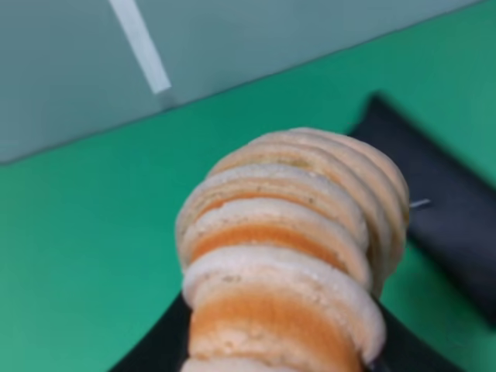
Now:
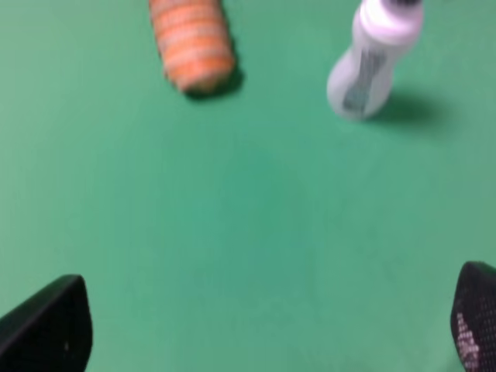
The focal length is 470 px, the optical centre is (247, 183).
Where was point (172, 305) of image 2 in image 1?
out of view
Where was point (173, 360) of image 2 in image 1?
out of view
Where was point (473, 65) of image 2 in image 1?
out of view
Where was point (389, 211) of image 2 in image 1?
out of view
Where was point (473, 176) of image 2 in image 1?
out of view
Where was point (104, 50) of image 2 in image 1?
out of view
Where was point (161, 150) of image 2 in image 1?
out of view
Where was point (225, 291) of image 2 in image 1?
out of view
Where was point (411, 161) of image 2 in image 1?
out of view
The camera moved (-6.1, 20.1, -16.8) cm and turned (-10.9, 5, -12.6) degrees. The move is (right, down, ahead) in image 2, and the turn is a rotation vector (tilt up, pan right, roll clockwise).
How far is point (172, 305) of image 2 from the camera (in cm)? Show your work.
Match in image 1: out of view, so can't triangulate
Estimated depth ≈ 36.1 cm
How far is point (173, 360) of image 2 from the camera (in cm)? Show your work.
Match in image 1: out of view, so can't triangulate
Estimated depth ≈ 35.0 cm
